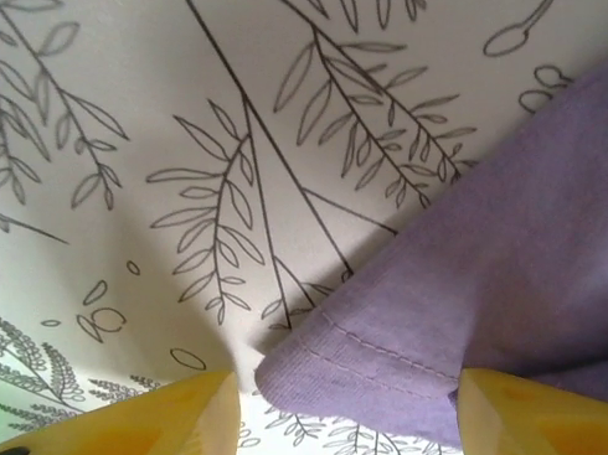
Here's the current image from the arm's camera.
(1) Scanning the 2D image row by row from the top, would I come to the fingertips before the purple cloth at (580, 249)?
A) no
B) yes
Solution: A
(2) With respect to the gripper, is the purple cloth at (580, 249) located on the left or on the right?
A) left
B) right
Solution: B
